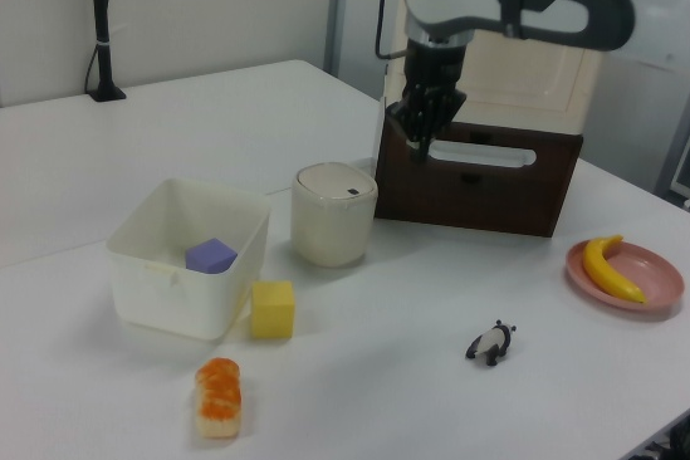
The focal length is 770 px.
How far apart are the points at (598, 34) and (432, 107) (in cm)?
34.0
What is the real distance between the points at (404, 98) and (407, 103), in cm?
0.8
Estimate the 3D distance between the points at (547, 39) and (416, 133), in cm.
33.1
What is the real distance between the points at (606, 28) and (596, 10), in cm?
1.8
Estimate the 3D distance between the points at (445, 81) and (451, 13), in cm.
19.5
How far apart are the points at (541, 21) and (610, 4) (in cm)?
6.5
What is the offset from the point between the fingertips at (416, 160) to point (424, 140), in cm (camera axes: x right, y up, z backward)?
0.8, 2.5, 2.0
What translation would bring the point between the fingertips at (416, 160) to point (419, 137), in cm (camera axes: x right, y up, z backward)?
-0.2, 2.5, 4.3
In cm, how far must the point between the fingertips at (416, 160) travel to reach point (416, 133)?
5.3
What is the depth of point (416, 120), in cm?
102.1
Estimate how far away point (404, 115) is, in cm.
98.6
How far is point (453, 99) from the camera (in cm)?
103.6
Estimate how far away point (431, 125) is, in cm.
103.3
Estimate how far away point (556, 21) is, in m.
0.696
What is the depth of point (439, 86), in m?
0.964
